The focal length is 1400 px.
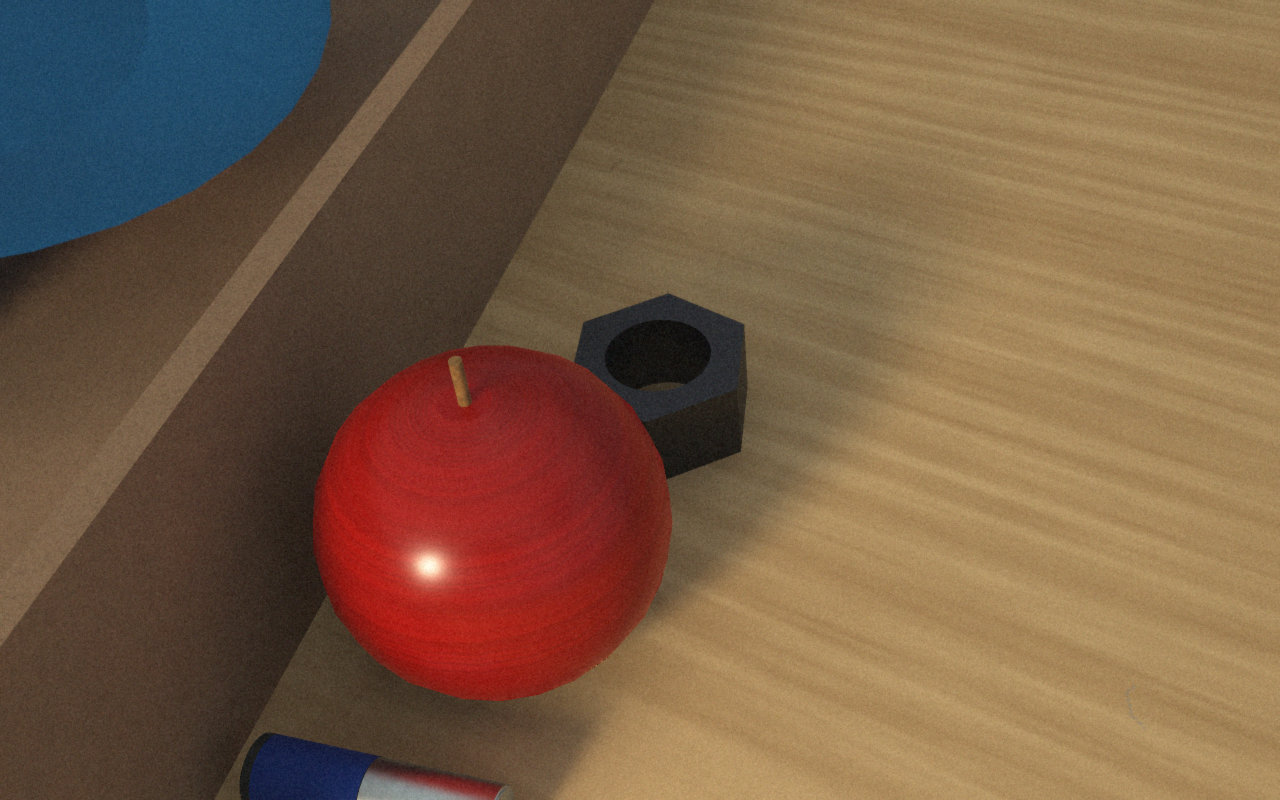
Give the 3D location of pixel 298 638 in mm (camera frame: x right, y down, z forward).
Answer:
(-72, 51, 297)

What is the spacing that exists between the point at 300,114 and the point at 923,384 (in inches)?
8.94

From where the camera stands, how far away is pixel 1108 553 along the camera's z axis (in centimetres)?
29.5

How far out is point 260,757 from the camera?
0.261 m

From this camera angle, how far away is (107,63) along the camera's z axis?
0.398m

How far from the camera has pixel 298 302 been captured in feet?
0.914

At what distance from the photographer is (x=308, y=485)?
29.2cm

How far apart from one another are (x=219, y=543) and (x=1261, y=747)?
0.198 m

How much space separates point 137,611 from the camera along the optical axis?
0.240 m

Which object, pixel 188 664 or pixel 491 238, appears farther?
pixel 491 238

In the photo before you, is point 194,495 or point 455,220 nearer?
point 194,495

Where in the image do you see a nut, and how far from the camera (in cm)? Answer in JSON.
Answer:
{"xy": [674, 356], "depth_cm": 33.9}

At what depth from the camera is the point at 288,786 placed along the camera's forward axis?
258 millimetres

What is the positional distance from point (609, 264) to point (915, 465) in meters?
0.109

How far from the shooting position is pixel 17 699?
0.213m

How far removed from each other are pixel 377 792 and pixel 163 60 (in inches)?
9.48

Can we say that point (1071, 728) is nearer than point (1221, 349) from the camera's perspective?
Yes

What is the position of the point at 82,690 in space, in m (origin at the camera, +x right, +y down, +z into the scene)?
(-0.091, 0.047, 0.228)
